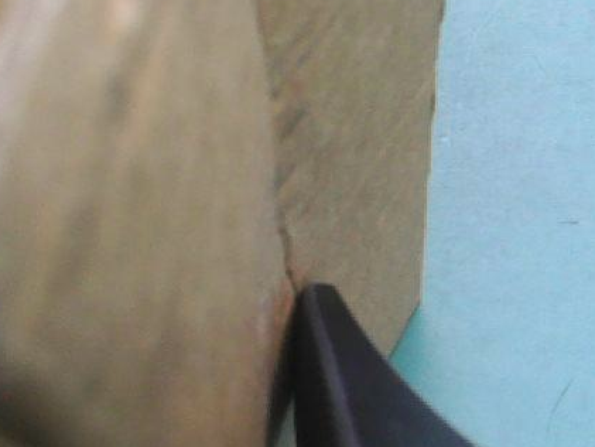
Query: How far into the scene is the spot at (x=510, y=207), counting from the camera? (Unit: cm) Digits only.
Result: 22.5
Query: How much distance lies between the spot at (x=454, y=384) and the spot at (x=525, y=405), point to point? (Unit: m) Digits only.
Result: 0.018
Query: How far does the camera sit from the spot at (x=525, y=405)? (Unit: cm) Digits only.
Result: 19.4
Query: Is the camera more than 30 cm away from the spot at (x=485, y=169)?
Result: no
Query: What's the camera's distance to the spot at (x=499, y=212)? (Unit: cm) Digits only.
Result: 22.5
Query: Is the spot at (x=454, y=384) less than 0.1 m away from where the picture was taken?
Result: no
